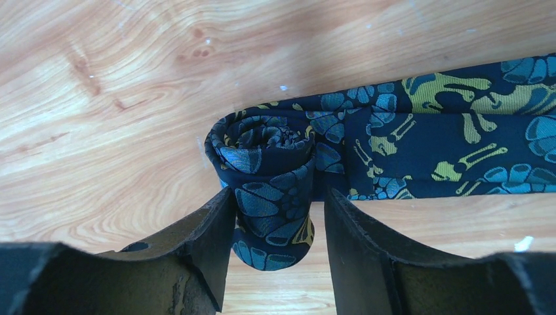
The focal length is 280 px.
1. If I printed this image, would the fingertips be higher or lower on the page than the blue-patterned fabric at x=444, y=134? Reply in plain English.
The fingertips are lower in the image.
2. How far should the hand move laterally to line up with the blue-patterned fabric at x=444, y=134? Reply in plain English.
Relative to the jaws, the side-to-side position of the blue-patterned fabric at x=444, y=134 is 7.9 centimeters right.
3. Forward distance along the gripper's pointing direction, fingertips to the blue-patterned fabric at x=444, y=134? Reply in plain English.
Projected onto the approach axis, the distance from the fingertips to the blue-patterned fabric at x=444, y=134 comes to 1.5 centimeters.
